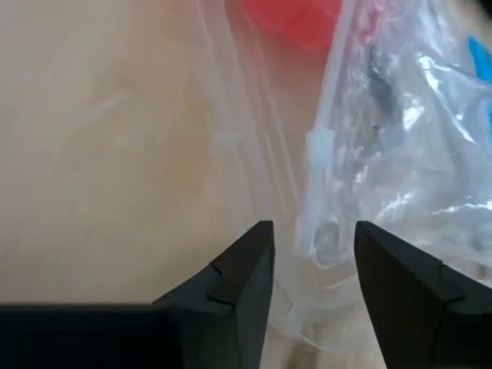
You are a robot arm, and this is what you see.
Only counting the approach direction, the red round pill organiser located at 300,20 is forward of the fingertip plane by 0.088 m.
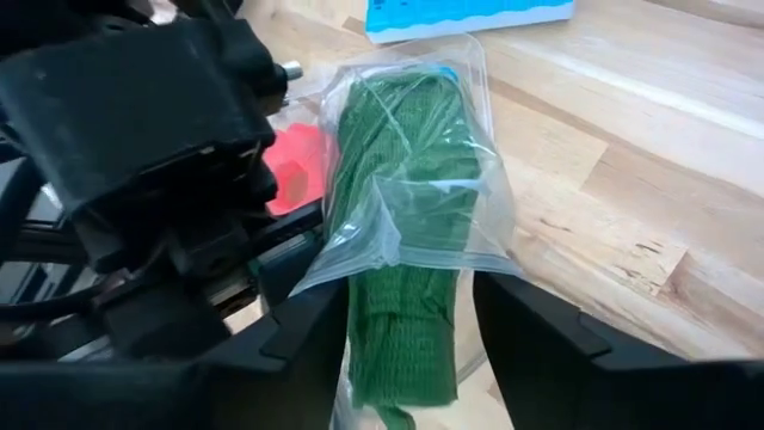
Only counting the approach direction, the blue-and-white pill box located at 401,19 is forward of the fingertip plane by 0.312 m.
